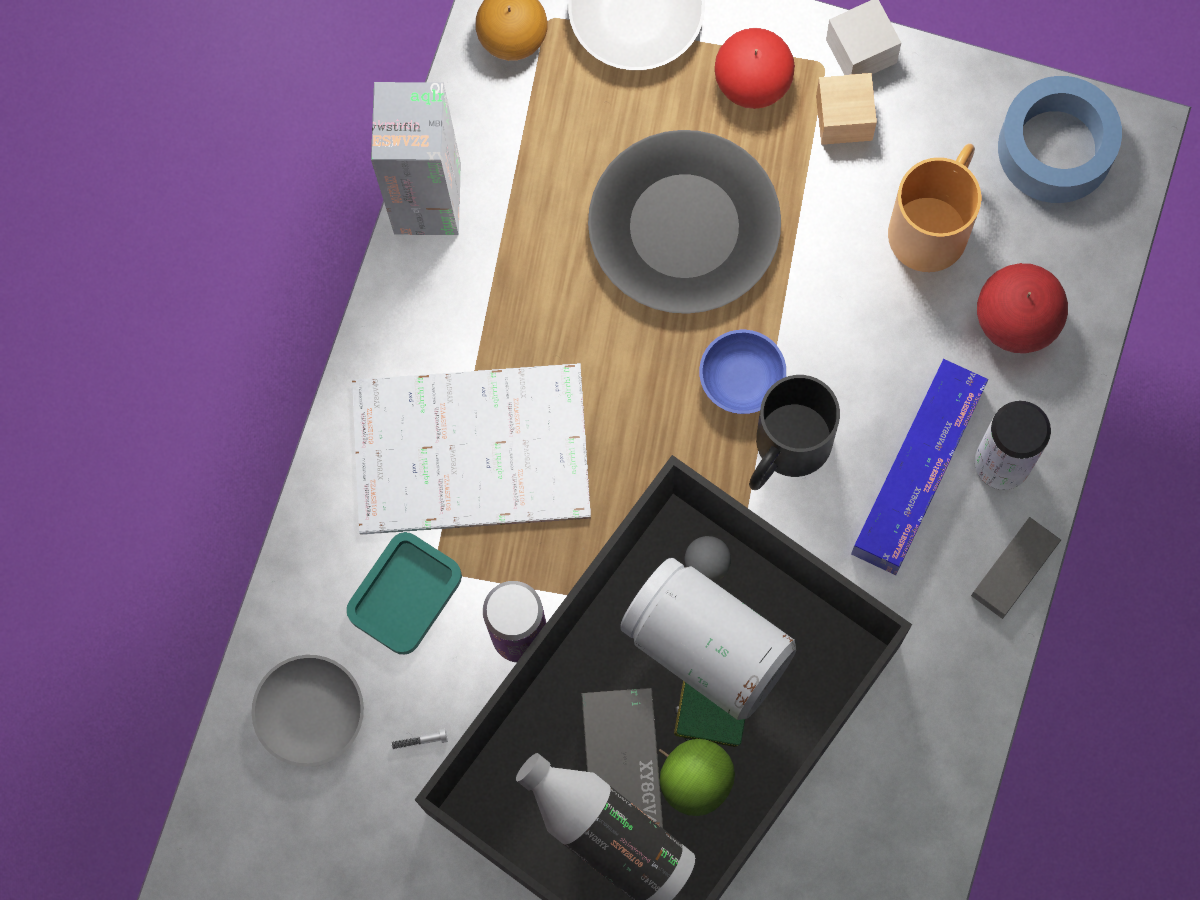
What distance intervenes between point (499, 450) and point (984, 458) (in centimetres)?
44.9

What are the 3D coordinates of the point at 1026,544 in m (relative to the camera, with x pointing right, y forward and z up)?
(0.392, 2.421, -0.087)

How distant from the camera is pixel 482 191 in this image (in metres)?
2.53

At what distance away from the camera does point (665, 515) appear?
2452 mm

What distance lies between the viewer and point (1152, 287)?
321.2 cm

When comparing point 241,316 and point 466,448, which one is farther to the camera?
point 241,316

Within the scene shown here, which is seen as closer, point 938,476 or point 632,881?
point 632,881

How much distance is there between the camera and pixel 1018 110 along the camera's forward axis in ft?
8.17

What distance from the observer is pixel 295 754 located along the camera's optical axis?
2399 mm

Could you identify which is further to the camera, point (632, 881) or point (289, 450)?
point (289, 450)

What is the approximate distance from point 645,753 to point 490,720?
14.0 centimetres

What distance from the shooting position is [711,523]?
2449 mm

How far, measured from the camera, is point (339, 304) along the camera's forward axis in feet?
10.60

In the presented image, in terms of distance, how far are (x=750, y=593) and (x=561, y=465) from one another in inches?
8.38

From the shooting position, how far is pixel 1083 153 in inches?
99.58

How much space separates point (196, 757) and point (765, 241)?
718mm

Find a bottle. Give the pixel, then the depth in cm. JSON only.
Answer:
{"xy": [608, 831], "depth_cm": 224.8}

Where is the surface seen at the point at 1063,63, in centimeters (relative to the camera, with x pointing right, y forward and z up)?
(57.8, 328.2, 48.2)
